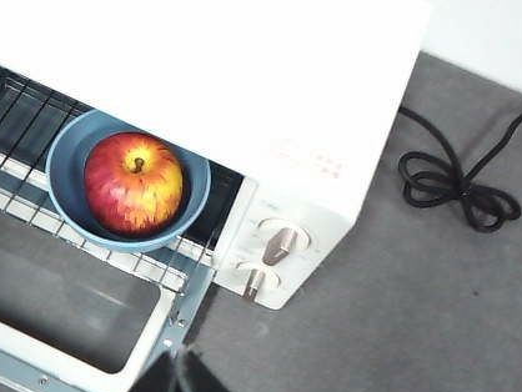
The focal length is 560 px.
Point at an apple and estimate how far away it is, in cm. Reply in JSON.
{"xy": [132, 171], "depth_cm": 40.0}
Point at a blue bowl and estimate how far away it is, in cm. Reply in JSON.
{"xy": [68, 152], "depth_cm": 42.0}
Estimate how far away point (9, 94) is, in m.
0.56
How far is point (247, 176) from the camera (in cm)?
34.5
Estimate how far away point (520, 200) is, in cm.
61.2
